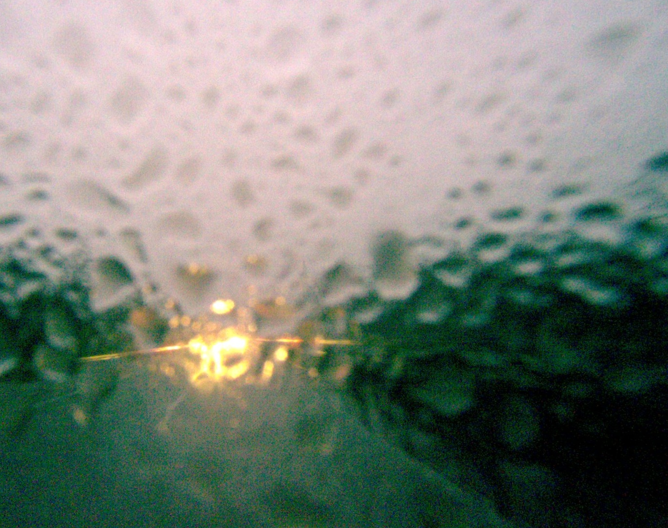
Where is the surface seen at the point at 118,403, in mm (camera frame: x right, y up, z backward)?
(-5822, -3708, -10778)

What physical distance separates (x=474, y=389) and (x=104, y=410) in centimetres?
820

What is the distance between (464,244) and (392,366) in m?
63.3

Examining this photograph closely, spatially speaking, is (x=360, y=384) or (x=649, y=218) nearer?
(x=360, y=384)

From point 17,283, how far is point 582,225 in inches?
2600

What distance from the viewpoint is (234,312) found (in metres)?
4.19

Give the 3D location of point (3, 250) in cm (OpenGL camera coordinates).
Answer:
(-4161, 233, -5004)

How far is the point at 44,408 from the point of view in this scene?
33.0ft

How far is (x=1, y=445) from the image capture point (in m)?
6.08

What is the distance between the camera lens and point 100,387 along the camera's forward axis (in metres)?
14.9

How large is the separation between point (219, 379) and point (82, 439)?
3264 millimetres

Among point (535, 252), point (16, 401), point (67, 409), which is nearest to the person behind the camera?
point (67, 409)

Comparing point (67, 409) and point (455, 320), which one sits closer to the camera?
point (67, 409)

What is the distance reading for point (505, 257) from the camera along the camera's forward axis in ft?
208

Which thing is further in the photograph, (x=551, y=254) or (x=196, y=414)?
(x=551, y=254)

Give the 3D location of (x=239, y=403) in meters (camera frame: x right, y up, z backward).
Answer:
(-2.24, -3.26, -9.97)

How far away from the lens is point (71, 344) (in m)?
53.4

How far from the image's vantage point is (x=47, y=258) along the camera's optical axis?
5542cm

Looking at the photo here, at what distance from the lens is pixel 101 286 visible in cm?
5668

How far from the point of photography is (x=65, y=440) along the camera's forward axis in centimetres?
655

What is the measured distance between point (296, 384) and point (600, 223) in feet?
162

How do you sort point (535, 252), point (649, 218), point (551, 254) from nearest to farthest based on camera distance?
point (649, 218)
point (551, 254)
point (535, 252)

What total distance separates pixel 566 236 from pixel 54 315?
202 ft
